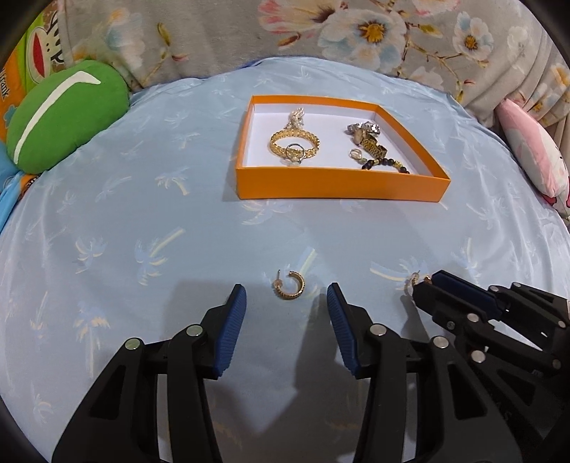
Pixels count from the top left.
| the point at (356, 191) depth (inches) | 7.1 |
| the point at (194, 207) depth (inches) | 6.9 |
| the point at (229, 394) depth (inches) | 3.6 |
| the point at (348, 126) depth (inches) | 10.5 |
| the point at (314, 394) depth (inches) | 3.6 |
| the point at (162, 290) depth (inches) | 5.0 |
